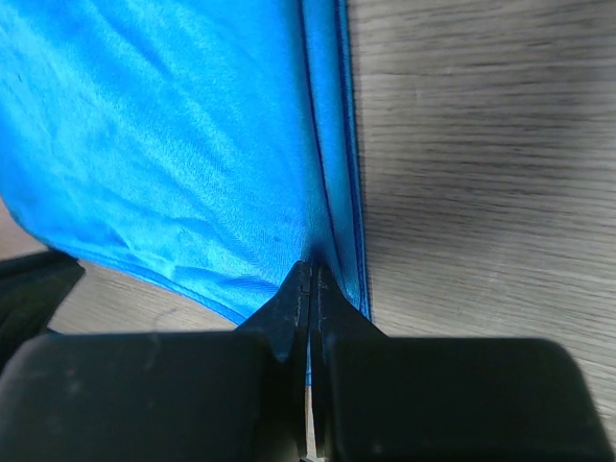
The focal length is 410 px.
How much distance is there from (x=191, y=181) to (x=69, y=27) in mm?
69

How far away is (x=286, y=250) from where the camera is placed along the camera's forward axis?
15.0 cm

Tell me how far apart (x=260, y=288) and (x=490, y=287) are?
0.306 ft

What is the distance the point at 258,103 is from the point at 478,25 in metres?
0.062

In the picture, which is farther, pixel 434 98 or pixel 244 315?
pixel 244 315

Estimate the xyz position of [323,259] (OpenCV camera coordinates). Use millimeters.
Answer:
(5, 10, 141)

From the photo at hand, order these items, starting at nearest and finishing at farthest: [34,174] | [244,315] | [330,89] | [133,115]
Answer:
[330,89], [133,115], [244,315], [34,174]

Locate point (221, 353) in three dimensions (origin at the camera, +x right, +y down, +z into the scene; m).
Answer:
(-0.007, 0.010, 0.035)

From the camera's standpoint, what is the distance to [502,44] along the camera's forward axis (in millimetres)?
81

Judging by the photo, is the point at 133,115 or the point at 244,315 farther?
the point at 244,315

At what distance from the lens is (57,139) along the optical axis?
0.195 m

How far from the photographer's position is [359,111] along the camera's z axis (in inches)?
4.19

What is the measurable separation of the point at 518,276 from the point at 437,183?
0.115 feet

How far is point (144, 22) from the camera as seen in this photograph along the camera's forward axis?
0.407 feet

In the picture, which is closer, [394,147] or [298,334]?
[298,334]

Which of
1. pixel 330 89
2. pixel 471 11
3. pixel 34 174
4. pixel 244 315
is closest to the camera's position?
pixel 471 11

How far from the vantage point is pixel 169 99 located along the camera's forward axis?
138 millimetres

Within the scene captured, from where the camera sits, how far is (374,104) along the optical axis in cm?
10.3

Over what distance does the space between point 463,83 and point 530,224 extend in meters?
0.039

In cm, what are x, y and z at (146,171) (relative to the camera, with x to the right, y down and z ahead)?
(-6.6, -2.5, 16.9)

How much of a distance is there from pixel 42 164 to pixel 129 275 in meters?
0.077

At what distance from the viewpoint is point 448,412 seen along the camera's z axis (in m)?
0.031

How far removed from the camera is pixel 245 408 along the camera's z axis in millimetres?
36
